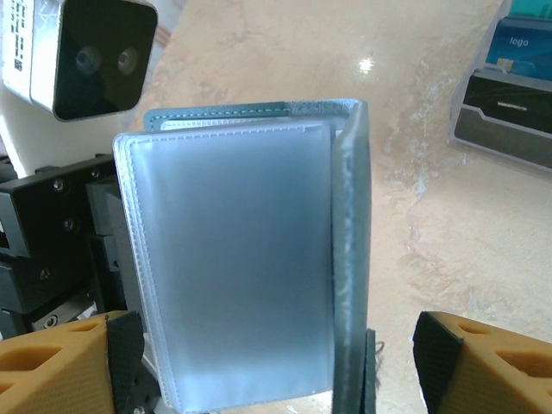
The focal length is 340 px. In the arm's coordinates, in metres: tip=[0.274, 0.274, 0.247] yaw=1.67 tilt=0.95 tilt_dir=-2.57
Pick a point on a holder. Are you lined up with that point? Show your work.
Holder: pixel (233, 259)
Going straight down, the gripper lands at: (302, 327)
Offset right in the image ≈ -0.012 m
Offset up in the image ≈ 0.019 m
Image right, in the arm's axes = (cos(yaw), sin(yaw)) = (cos(1.67), sin(1.67)) = (-0.099, 0.995)
Image up, in the arm's axes = (-sin(yaw), cos(yaw)) = (-0.995, -0.099)
Move = offset right × image right + offset up × image up = -0.012 × (-0.099, 0.995) + 0.019 × (-0.995, -0.099) = (-0.018, -0.014) m
New position = tip + move = (0.274, 0.274) + (-0.018, -0.014) = (0.256, 0.260) m
Length of the move = √((-0.018)² + (-0.014)²) = 0.023 m
Lined up (within 0.02 m)? 0.023 ≥ 0.02, so no
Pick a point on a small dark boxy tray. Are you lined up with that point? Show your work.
Small dark boxy tray: pixel (500, 120)
Going straight down, the gripper lands at: (302, 327)
Offset right in the image ≈ 0.077 m
Offset up in the image ≈ 0.147 m
Image right, in the arm's axes = (cos(yaw), sin(yaw)) = (cos(1.67), sin(1.67)) = (-0.099, 0.995)
Image up, in the arm's axes = (-sin(yaw), cos(yaw)) = (-0.995, -0.099)
Move = offset right × image right + offset up × image up = 0.077 × (-0.099, 0.995) + 0.147 × (-0.995, -0.099) = (-0.154, 0.062) m
New position = tip + move = (0.274, 0.274) + (-0.154, 0.062) = (0.120, 0.336) m
Length of the move = √((-0.154)² + 0.062²) = 0.166 m
Lined up (within 0.02 m)? 0.166 ≥ 0.02, so no
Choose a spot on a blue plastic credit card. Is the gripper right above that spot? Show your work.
Blue plastic credit card: pixel (523, 38)
Going straight down, the gripper lands at: (302, 327)
Offset right in the image ≈ 0.100 m
Offset up in the image ≈ 0.196 m
Image right, in the arm's axes = (cos(yaw), sin(yaw)) = (cos(1.67), sin(1.67)) = (-0.099, 0.995)
Image up, in the arm's axes = (-sin(yaw), cos(yaw)) = (-0.995, -0.099)
Move = offset right × image right + offset up × image up = 0.100 × (-0.099, 0.995) + 0.196 × (-0.995, -0.099) = (-0.205, 0.080) m
New position = tip + move = (0.274, 0.274) + (-0.205, 0.080) = (0.069, 0.354) m
Length of the move = √((-0.205)² + 0.080²) = 0.220 m
Lined up (within 0.02 m)? 0.220 ≥ 0.02, so no
